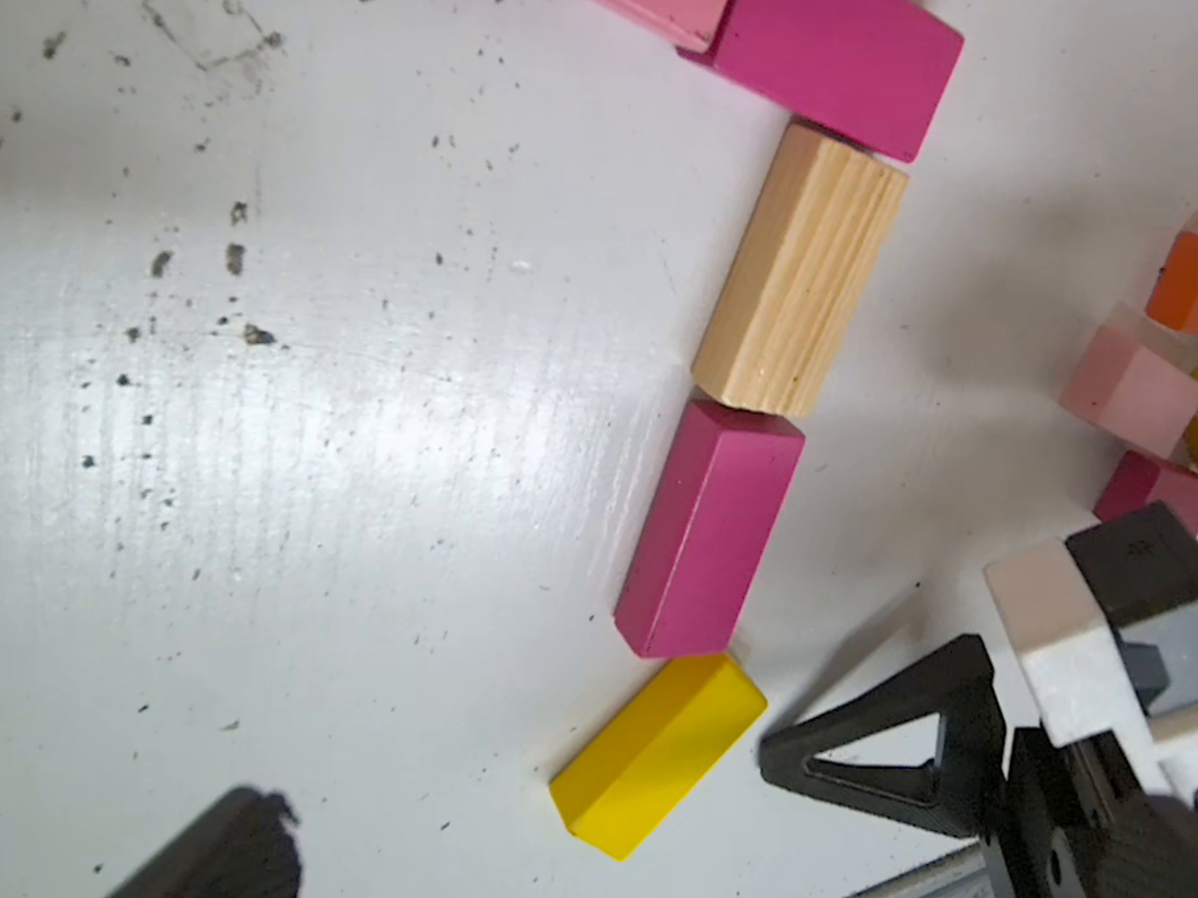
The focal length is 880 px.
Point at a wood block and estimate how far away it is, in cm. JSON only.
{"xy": [830, 200], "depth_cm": 19.2}
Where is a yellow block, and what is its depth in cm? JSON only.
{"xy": [698, 705], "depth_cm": 23.7}
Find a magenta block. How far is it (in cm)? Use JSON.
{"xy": [830, 41], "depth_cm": 17.4}
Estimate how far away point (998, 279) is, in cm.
25.5
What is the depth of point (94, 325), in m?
0.139
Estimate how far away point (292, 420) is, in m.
0.162
